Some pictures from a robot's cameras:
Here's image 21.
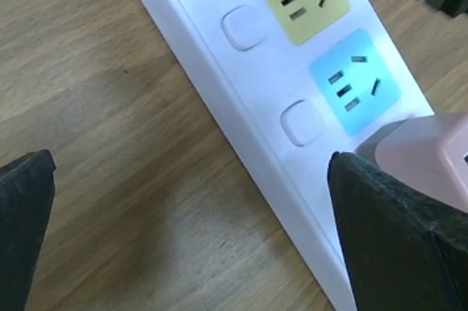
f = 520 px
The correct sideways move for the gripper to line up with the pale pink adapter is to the right.
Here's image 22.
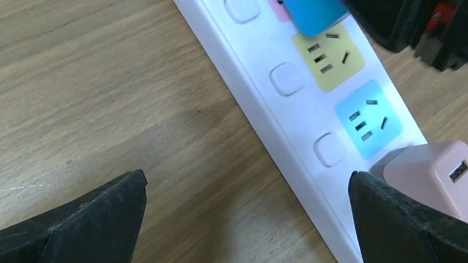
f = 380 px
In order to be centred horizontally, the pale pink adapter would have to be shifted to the left.
